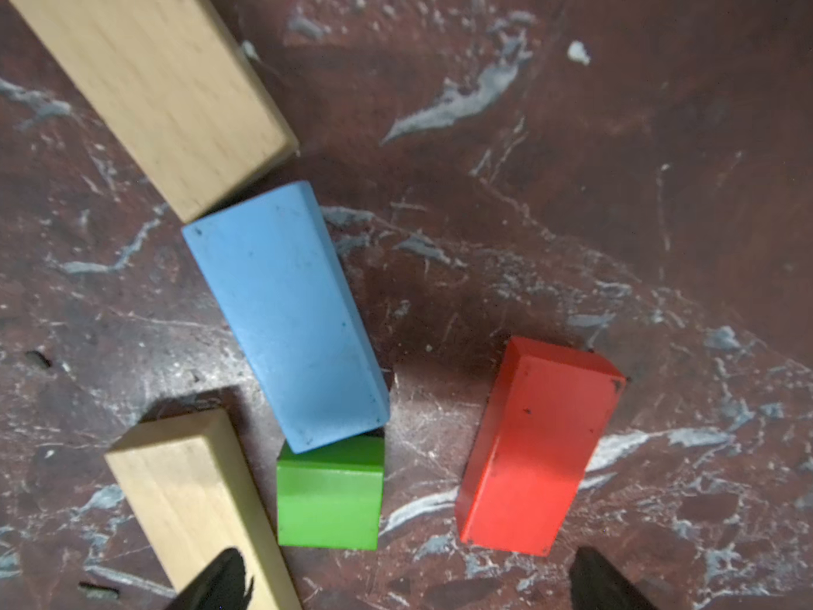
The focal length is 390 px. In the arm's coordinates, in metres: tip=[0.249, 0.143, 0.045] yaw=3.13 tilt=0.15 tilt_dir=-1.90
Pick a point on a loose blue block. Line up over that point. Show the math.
Loose blue block: pixel (286, 319)
Going straight down, the gripper lands at: (404, 467)
Error right in the image ≈ -0.030 m
Error up in the image ≈ 0.053 m
Image right, in the arm's axes = (cos(yaw), sin(yaw)) = (cos(3.13), sin(3.13)) = (-1.000, 0.012)
Image up, in the arm's axes = (-sin(yaw), cos(yaw)) = (-0.012, -1.000)
Move = error right · image right + error up · image up = -0.030 · (-1.000, 0.012) + 0.053 · (-0.012, -1.000) = (0.029, -0.053) m
New position = tip + move = (0.249, 0.143) + (0.029, -0.053) = (0.278, 0.090) m
Length of the move = √(0.029² + (-0.053)²) = 0.060 m
Lined up before moving (within 0.02 m)? 0.060 ≥ 0.02, so no
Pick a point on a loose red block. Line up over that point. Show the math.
Loose red block: pixel (534, 447)
Going straight down, the gripper lands at: (404, 467)
Error right in the image ≈ 0.037 m
Error up in the image ≈ 0.016 m
Image right, in the arm's axes = (cos(yaw), sin(yaw)) = (cos(3.13), sin(3.13)) = (-1.000, 0.012)
Image up, in the arm's axes = (-sin(yaw), cos(yaw)) = (-0.012, -1.000)
Move = error right · image right + error up · image up = 0.037 · (-1.000, 0.012) + 0.016 · (-0.012, -1.000) = (-0.037, -0.016) m
New position = tip + move = (0.249, 0.143) + (-0.037, -0.016) = (0.212, 0.127) m
Length of the move = √((-0.037)² + (-0.016)²) = 0.040 m
Lined up before moving (within 0.02 m)? 0.040 ≥ 0.02, so no
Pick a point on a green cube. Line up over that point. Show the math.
Green cube: pixel (328, 497)
Going straight down, the gripper lands at: (404, 467)
Error right in the image ≈ -0.022 m
Error up in the image ≈ 0.002 m
Image right, in the arm's axes = (cos(yaw), sin(yaw)) = (cos(3.13), sin(3.13)) = (-1.000, 0.012)
Image up, in the arm's axes = (-sin(yaw), cos(yaw)) = (-0.012, -1.000)
Move = error right · image right + error up · image up = -0.022 · (-1.000, 0.012) + 0.002 · (-0.012, -1.000) = (0.022, -0.002) m
New position = tip + move = (0.249, 0.143) + (0.022, -0.002) = (0.271, 0.141) m
Length of the move = √(0.022² + (-0.002)²) = 0.022 m
Lined up before moving (within 0.02 m)? 0.022 ≥ 0.02, so no
